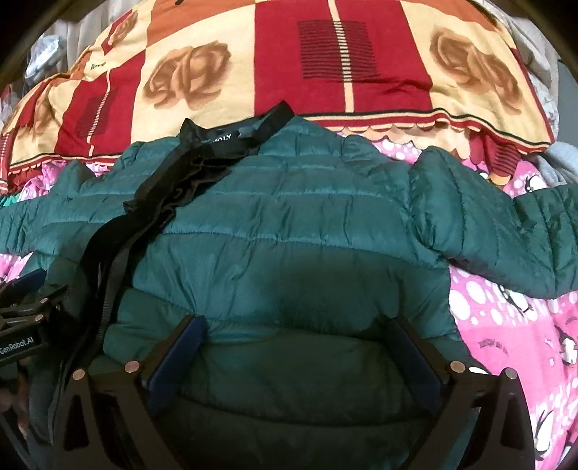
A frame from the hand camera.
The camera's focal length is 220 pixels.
Between the spot at column 202, row 339 and the spot at column 362, row 265, the one closer to the camera is the spot at column 202, row 339.
Between the spot at column 268, row 286 and the spot at column 186, row 143, the distance is 25.9cm.
The distance between the lens and the spot at column 331, row 176 is 18.1cm.
